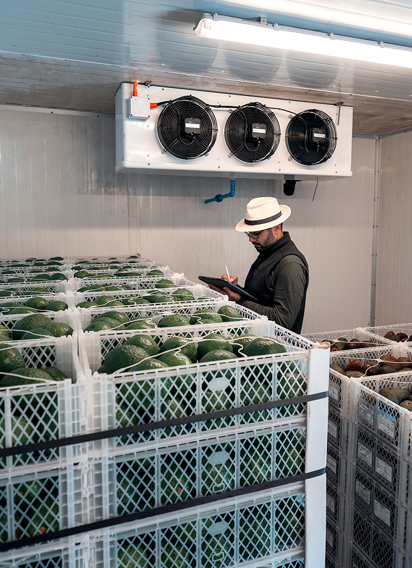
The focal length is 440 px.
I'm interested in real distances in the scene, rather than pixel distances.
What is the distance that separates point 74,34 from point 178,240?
7.46 ft

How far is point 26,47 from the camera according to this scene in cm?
275

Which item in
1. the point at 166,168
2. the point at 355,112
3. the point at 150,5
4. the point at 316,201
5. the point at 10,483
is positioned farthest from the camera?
the point at 316,201

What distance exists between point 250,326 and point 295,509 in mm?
622

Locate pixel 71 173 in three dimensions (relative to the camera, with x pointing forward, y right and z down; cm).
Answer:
(416, -128, -105)

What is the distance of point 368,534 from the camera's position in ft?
6.82

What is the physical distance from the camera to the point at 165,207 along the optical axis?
4.48m

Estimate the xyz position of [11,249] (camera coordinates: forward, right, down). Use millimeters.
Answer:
(4059, -1809, -316)

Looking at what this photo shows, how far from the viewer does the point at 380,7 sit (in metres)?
2.25

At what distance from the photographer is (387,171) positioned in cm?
519

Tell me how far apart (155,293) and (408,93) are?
2.99 meters

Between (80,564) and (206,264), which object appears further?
(206,264)

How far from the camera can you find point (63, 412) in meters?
1.03

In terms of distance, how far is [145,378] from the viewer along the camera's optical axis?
1.09 meters

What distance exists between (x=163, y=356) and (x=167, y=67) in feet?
8.44

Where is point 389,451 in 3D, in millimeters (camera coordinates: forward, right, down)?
(1947, 819, 747)

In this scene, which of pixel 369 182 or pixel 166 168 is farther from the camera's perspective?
pixel 369 182

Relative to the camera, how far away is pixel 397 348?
9.07 ft

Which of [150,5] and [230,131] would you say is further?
[230,131]

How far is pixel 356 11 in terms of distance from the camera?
89.8 inches

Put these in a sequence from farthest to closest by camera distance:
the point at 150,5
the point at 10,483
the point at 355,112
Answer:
the point at 355,112
the point at 150,5
the point at 10,483

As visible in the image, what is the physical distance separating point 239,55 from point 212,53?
7.1 inches

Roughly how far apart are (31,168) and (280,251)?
2.60 metres
